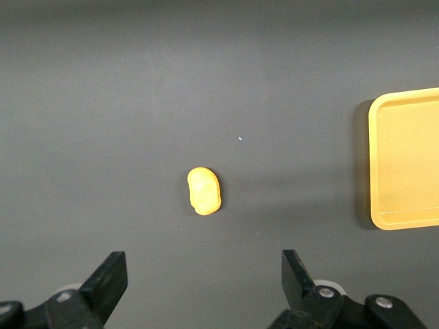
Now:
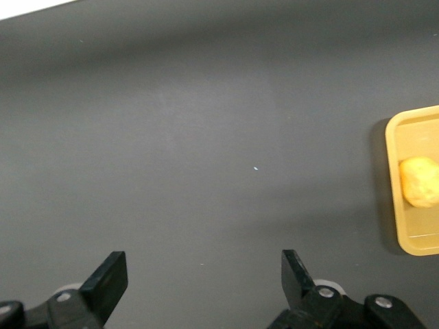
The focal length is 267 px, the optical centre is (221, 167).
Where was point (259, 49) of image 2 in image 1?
[253, 17]
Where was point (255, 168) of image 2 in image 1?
[240, 138]
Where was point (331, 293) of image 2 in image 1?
on the gripper
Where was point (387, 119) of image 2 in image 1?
[371, 100]
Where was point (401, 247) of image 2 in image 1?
[373, 222]
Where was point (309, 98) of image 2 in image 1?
[299, 73]
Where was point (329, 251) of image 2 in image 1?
[305, 224]
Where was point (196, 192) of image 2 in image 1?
[179, 159]
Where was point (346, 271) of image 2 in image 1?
[319, 244]
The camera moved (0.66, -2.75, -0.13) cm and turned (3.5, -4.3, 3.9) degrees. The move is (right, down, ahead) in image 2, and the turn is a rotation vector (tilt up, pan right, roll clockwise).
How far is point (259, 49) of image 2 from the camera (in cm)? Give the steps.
Same point in image 1: (253, 17)
Lens distortion: small
With the camera's turn undone = (253, 17) rotated by (-3.5, 4.3, -3.9) degrees = (263, 34)
Disparity in y = 34 - 49 = -15 px
Pixels from centre = 34 - 167 = -133 px
Depth = (focal length * move down - pixels from centre * move ahead) / disparity = (267 * (-2.75) - (-133) * (-0.13)) / (-15) = (-734.25 - 17.29) / (-15) = -751.54 / (-15) = 50.1 cm
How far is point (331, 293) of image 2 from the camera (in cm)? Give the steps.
Same point in image 1: it moves with the camera, so can't triangulate
Depth by eye: about 10.4 cm
